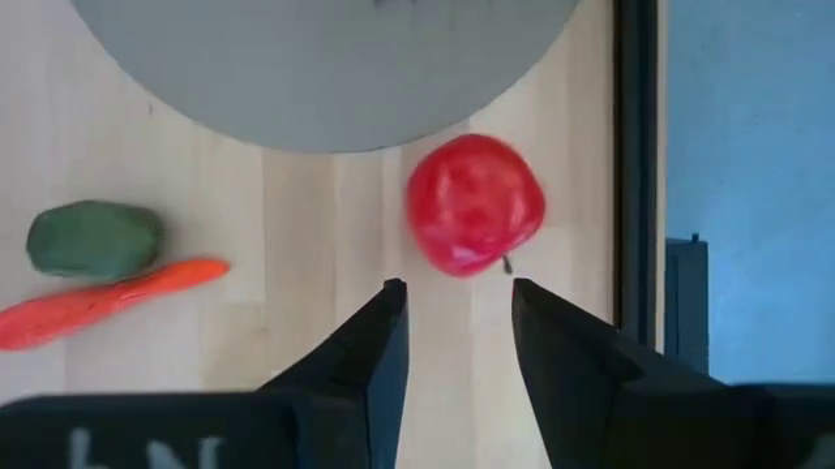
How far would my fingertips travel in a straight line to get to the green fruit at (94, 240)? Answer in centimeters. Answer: 23.1 centimeters
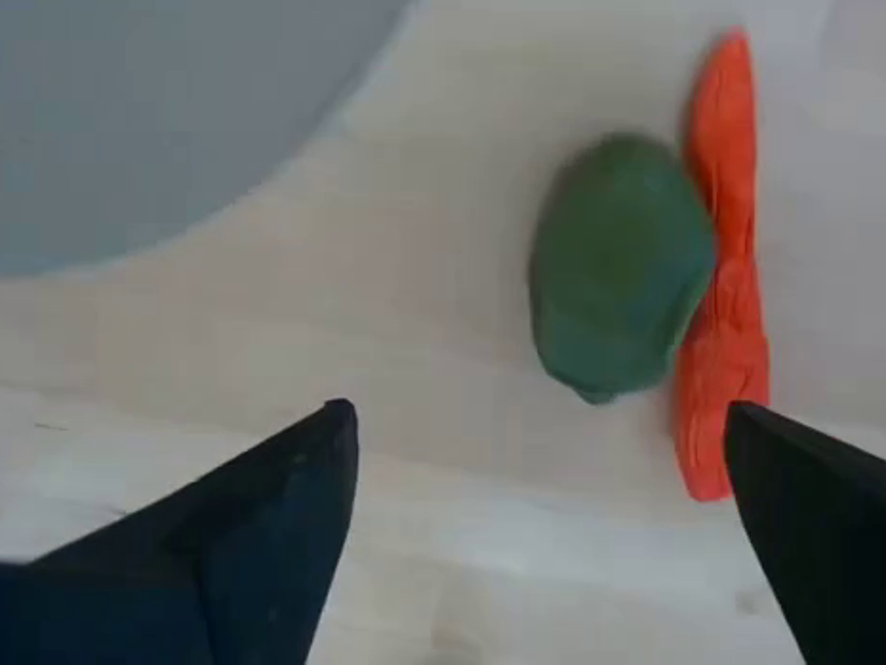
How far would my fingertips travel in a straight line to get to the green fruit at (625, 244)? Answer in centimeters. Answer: 5.8 centimeters
